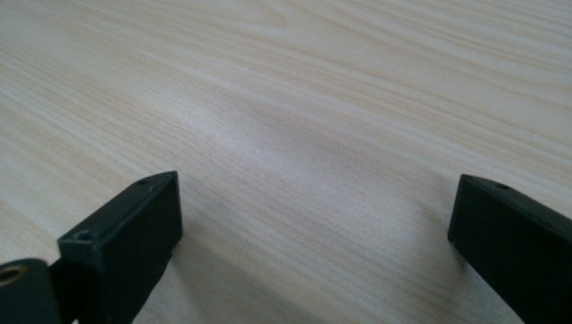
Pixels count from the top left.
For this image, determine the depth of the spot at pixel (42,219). Roughly 4.1 inches
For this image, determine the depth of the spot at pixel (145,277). Roughly 2.6 inches
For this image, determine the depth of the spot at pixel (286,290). Roughly 3.7 inches
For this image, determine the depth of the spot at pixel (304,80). Roughly 5.2 inches
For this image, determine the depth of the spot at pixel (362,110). Roughly 4.9 inches
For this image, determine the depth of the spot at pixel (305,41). Roughly 5.6 inches
